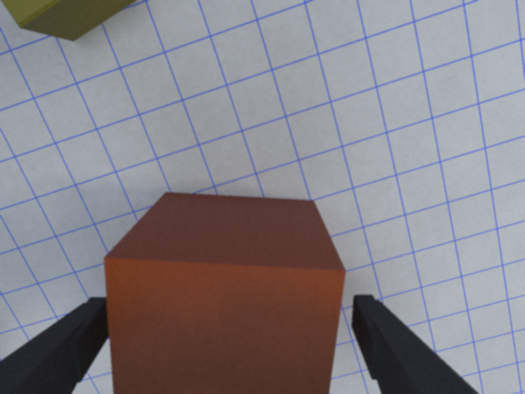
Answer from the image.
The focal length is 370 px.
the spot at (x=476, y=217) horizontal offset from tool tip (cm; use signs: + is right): +9.5
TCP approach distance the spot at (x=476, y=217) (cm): 3.3
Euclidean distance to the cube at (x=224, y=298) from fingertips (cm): 3.2
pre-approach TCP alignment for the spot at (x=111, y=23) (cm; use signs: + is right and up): -4.2, +9.2
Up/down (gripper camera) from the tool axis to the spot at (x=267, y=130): up
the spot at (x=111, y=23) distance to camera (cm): 12.6
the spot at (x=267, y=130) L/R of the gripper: right
